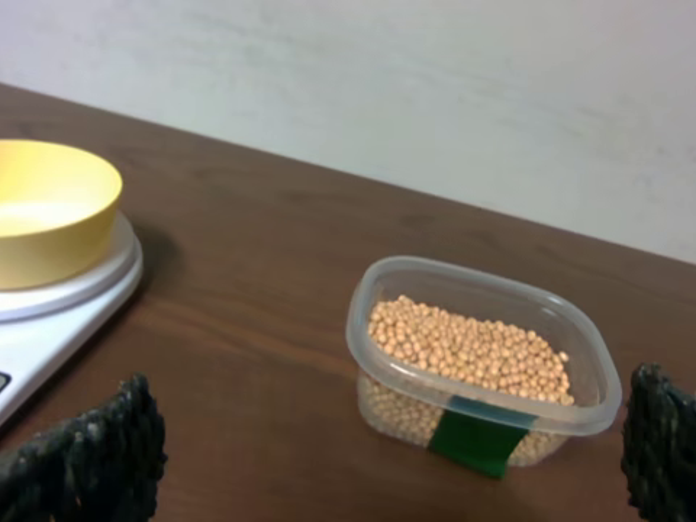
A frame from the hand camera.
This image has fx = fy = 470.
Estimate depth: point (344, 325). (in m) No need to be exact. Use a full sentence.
From where the picture was taken, point (344, 325) is about 0.36 m away.
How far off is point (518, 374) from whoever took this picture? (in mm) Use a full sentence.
Looking through the camera, point (518, 374) is about 267 mm away.
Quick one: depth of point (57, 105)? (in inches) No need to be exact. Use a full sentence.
Point (57, 105) has a depth from the camera of 25 in.
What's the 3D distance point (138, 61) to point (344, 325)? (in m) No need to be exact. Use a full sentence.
Measured in 3D, the distance from point (138, 61) to point (344, 325) is 0.45 m.
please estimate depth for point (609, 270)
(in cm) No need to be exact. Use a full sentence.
From where the picture was taken, point (609, 270) is about 51 cm away.
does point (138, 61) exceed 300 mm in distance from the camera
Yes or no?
Yes
